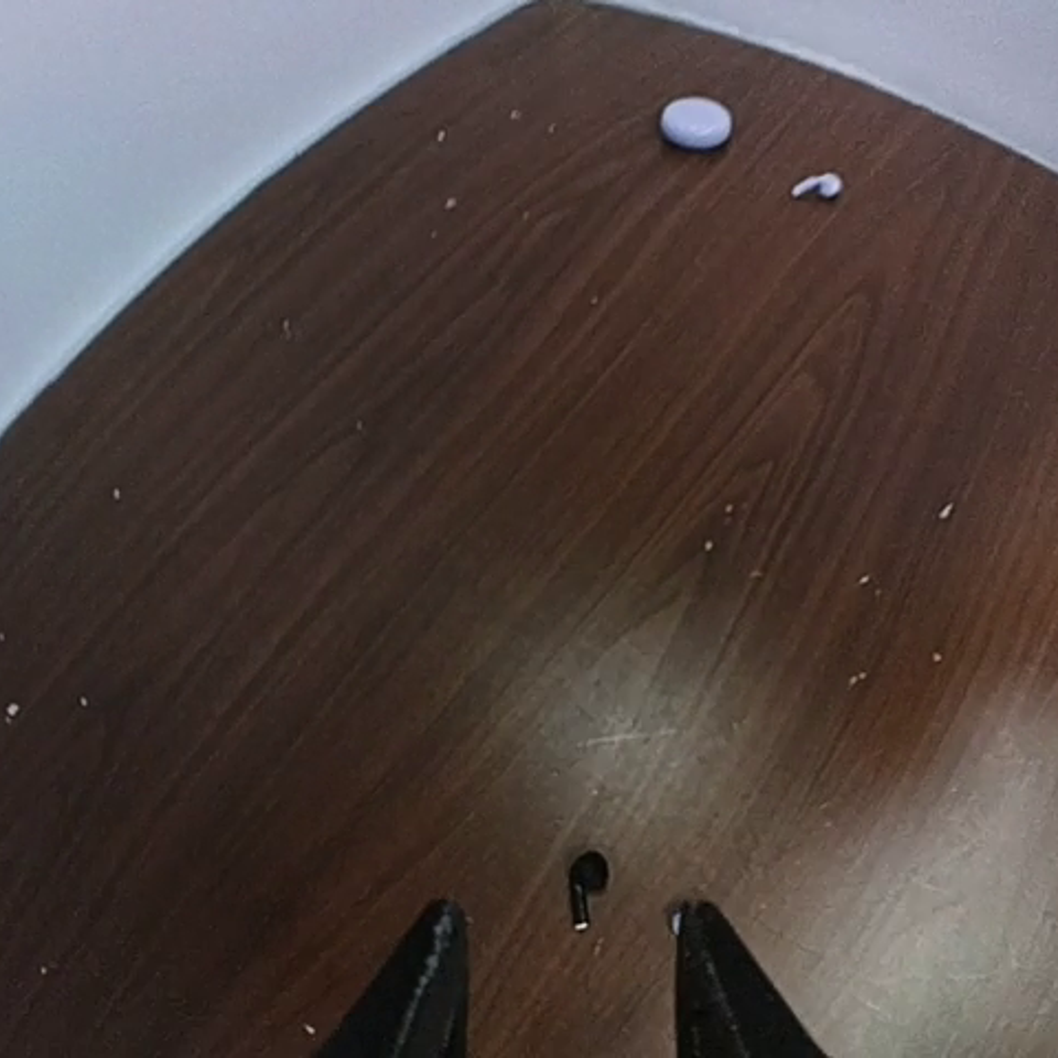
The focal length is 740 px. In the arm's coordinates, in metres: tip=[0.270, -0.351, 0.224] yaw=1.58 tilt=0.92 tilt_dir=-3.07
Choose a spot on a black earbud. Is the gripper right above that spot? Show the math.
Black earbud: at (587, 887)
Going straight down, the gripper lands at: (609, 922)
Error right in the picture ≈ -0.008 m
Error up in the picture ≈ 0.014 m
Picture right, in the arm's axes = (cos(yaw), sin(yaw)) = (cos(1.58), sin(1.58)) = (-0.009, 1.000)
Picture up, in the arm's axes = (-sin(yaw), cos(yaw)) = (-1.000, -0.009)
Move = error right × picture right + error up × picture up = -0.008 × (-0.009, 1.000) + 0.014 × (-1.000, -0.009) = (-0.014, -0.008) m
New position = tip + move = (0.270, -0.351) + (-0.014, -0.008) = (0.256, -0.359) m
Length of the move = √((-0.014)² + (-0.008)²) = 0.016 m
Lined up (within 0.02 m)? 0.016 < 0.02, so yes
